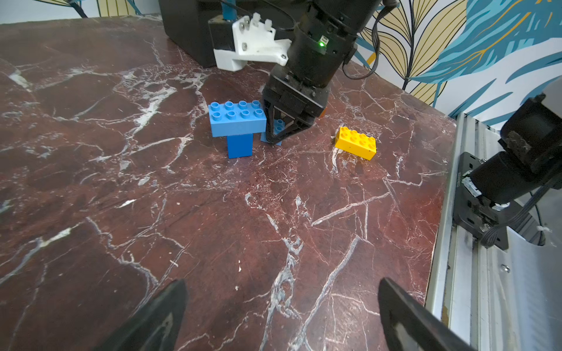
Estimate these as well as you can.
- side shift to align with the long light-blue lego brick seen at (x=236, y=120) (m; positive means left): 0.05
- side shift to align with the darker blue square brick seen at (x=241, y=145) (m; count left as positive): 0.05
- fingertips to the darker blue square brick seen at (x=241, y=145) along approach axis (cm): 18
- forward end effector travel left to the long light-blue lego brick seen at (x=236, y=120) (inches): 6
